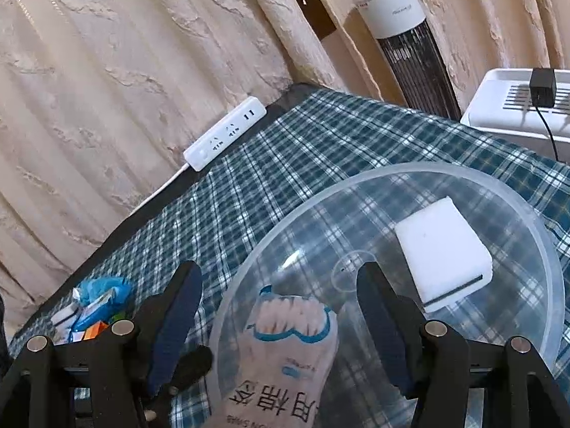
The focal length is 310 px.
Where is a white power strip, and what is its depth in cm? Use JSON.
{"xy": [227, 130], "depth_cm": 60.0}
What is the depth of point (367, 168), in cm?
29.8
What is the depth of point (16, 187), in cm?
52.0
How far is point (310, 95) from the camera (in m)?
0.544
